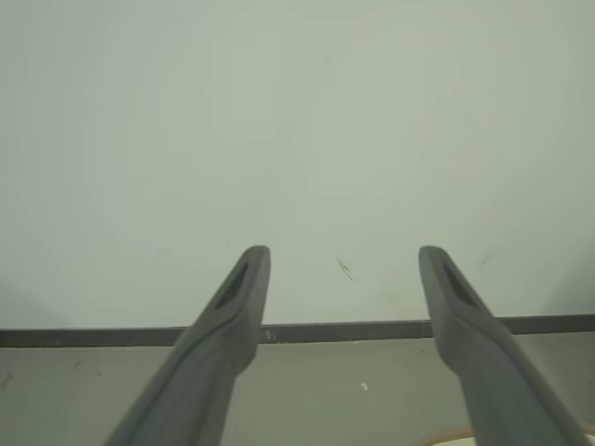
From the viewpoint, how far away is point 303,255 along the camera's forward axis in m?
0.657

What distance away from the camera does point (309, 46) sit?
0.487 metres

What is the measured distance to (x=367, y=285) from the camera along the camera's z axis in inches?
26.76

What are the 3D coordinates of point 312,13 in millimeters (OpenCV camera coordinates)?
(18, -266, 465)

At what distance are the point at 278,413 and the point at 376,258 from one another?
11.67 inches

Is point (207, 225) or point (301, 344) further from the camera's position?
point (301, 344)

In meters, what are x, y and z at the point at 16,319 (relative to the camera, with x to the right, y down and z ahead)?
(-0.533, 0.184, 0.784)

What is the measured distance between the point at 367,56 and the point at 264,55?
13.7 cm

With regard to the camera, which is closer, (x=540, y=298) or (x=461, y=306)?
(x=461, y=306)

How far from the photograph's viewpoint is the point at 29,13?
500 mm

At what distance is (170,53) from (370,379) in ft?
1.966

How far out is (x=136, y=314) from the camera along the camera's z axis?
0.754m

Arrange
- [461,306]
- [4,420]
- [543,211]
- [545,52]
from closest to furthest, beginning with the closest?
1. [461,306]
2. [545,52]
3. [543,211]
4. [4,420]

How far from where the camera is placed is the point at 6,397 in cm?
70.1

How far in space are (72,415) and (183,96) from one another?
547 millimetres

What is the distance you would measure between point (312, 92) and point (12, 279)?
0.634 metres

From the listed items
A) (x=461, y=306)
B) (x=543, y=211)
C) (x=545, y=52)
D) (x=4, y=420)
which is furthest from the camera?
(x=4, y=420)

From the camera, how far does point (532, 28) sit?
441mm

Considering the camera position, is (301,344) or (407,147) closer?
(407,147)

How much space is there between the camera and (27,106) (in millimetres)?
563

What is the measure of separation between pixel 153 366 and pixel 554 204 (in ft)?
2.501

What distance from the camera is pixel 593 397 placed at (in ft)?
1.891

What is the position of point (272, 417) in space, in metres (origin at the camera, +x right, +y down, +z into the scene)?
(-0.038, 0.312, 0.626)
